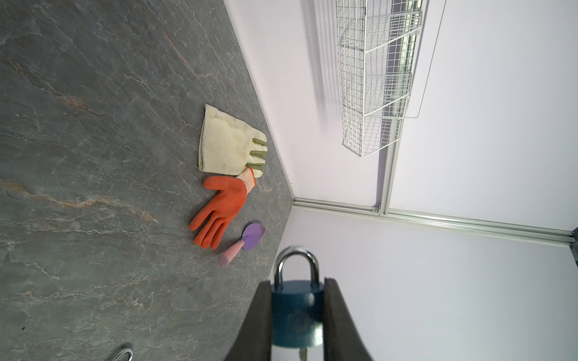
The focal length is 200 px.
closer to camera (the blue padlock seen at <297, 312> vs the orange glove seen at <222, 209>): The blue padlock
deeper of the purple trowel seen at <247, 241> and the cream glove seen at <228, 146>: The purple trowel
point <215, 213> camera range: 44.3 centimetres
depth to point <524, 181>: 58.2 centimetres
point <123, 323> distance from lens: 30.2 centimetres
